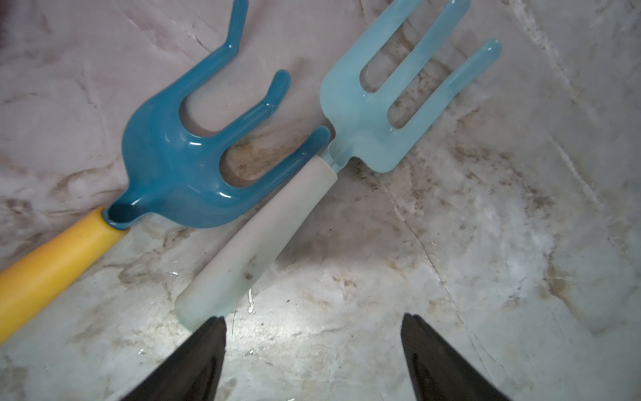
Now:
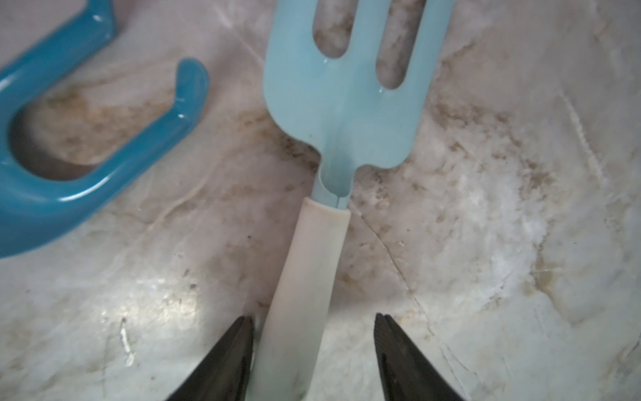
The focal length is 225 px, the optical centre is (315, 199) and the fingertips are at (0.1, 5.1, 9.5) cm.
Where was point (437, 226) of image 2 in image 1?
[460, 233]
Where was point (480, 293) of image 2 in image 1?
[500, 291]
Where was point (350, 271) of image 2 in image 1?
[396, 261]
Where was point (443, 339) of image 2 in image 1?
[471, 327]
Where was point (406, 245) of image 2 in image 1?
[437, 245]
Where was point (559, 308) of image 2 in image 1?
[576, 315]
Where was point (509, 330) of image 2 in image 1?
[530, 329]
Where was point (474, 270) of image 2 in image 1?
[493, 270]
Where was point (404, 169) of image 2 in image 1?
[434, 190]
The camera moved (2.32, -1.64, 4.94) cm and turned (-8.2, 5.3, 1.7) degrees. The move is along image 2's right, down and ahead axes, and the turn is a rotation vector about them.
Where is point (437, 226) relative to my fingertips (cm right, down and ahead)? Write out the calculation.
Match in image 1: (460, 233)
Lens distortion: small
With the camera's turn undone = (460, 233) rotated by (8.2, -5.3, -1.7) degrees = (431, 196)
Disparity in y = 196 - 226 = -30 px
Pixels from centre = 196 - 199 = -3 px
Depth = (focal length * move down - pixels from centre * move ahead) / disparity = (225 * (-1.64) - (-3) * 4.94) / (-30) = (-369 - (-14.82)) / (-30) = -354.18 / (-30) = 11.8 cm
Right of the camera = (x - centre x) * depth / focal length = (437 - 315) * 11.8 / 225 = 6.4 cm
Down from the camera = (y - centre y) * depth / focal length = (226 - 199) * 11.8 / 225 = 1.4 cm
Offset = (right, down, depth) - fingertips = (6.4, 1.4, 11.8) - (0.1, 5.1, 9.5) = (6.3, -3.7, 2.3) cm
Would the fingertips close on that exact spot? no
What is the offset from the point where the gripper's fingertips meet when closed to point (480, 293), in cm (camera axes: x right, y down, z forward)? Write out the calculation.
Match in image 1: (500, 291)
Lens distortion: small
With the camera's turn undone = (500, 291) rotated by (8.2, -5.3, -1.7) degrees = (463, 246)
Disparity in y = 246 - 293 = -47 px
Pixels from centre = 246 - 199 = 47 px
Depth = (focal length * move down - pixels from centre * move ahead) / disparity = (225 * (-1.64) - 47 * 4.94) / (-47) = (-369 - 232.18) / (-47) = -601.18 / (-47) = 12.8 cm
Right of the camera ≈ 9.4 cm
Down from the camera ≈ 5.0 cm
Offset = (right, down, depth) - fingertips = (9.4, 5.0, 12.8) - (0.1, 5.1, 9.5) = (9.3, -0.1, 3.3) cm
Would the fingertips close on that exact spot? no
